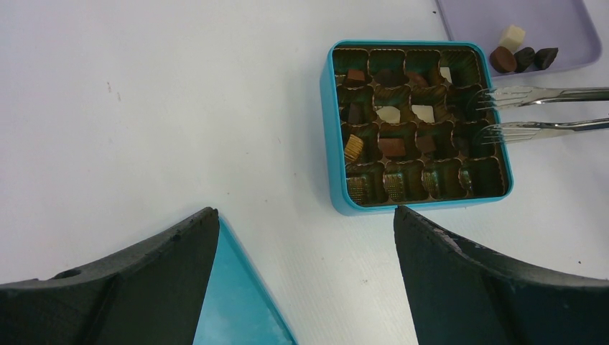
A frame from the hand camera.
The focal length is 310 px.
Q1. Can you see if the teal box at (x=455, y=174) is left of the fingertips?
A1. No

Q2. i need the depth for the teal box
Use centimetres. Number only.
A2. 33.9

